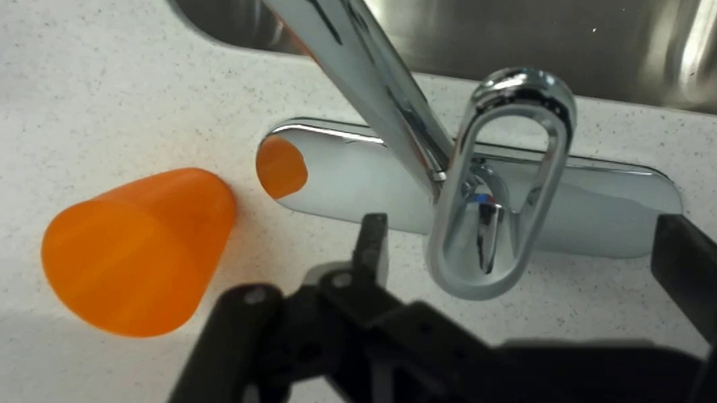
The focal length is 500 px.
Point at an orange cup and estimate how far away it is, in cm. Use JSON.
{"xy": [138, 254], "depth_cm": 28.4}
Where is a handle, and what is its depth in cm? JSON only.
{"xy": [505, 248], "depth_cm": 19.9}
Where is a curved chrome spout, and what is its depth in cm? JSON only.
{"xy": [354, 51], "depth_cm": 16.7}
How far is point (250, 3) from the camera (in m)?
0.386
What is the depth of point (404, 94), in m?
0.191
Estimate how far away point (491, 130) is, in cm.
28.8
